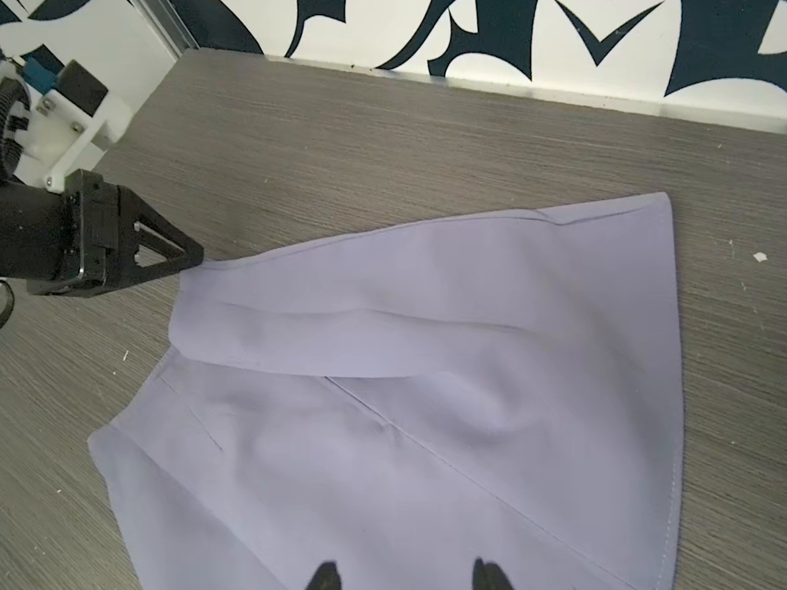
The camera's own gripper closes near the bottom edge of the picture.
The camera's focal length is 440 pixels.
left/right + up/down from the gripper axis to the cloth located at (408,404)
left: 0.8 cm / down: 10.6 cm

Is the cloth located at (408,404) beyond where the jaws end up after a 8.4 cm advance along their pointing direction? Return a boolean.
true

